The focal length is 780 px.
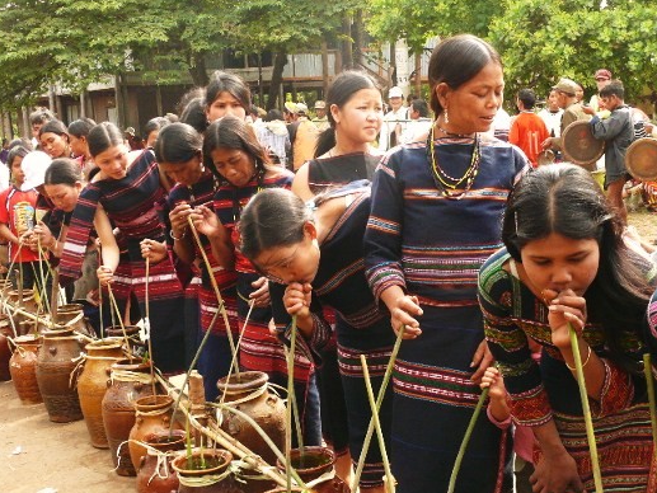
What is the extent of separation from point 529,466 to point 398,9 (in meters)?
11.5

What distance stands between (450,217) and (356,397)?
0.76m

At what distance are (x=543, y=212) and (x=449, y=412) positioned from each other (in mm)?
839

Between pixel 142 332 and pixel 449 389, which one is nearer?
pixel 449 389

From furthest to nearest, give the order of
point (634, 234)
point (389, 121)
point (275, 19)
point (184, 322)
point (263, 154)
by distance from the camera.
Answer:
point (275, 19), point (389, 121), point (184, 322), point (263, 154), point (634, 234)

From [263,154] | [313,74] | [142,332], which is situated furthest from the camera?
[313,74]

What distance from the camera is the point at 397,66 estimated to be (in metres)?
18.7

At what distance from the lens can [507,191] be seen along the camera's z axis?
222 centimetres

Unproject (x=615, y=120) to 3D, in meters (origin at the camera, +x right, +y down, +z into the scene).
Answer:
(2.85, -1.26, 7.62)

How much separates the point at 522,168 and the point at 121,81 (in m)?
19.7

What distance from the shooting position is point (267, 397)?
3153 millimetres

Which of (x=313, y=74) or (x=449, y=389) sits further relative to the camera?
(x=313, y=74)

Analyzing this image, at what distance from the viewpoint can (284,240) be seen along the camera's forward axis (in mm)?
2307

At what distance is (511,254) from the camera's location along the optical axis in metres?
1.69

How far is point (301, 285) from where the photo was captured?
2.35 m

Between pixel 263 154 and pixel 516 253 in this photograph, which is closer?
pixel 516 253

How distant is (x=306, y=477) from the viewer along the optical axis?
2.37 meters

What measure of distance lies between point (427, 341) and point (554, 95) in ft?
24.5

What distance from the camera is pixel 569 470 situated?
5.75 ft

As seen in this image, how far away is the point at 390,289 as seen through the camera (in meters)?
2.15

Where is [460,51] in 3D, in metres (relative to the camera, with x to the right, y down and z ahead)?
(0.37, -0.54, 2.16)

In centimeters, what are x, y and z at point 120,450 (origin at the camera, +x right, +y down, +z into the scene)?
(-100, 98, 386)

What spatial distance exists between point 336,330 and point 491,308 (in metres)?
1.02
